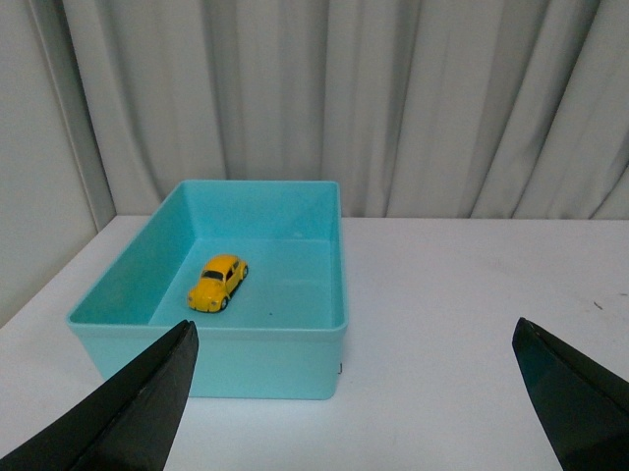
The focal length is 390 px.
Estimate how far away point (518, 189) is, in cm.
65.1
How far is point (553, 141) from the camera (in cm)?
59.2
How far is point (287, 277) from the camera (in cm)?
54.3
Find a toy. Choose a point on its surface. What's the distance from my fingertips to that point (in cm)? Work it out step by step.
Where the fingertips would meet: at (348, 323), depth ≈ 10.2 cm
Toy: at (218, 283), depth ≈ 47.2 cm
Forward = object depth − fingertip depth = 47.2 − 10.2 = 37.0 cm
Right of the fingertips ≈ -12.4 cm
Down from the fingertips ≈ 2.9 cm
Straight-line distance = √(forward² + right² + down²) = √(37.0² + (-12.4)² + 2.9²) = 39.1 cm
